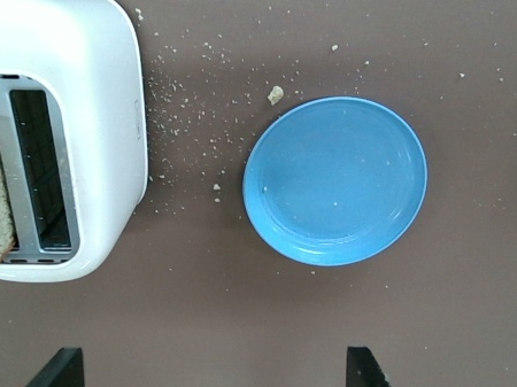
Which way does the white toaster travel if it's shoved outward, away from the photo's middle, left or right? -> left
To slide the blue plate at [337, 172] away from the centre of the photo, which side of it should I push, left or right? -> left
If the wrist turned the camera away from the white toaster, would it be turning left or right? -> right
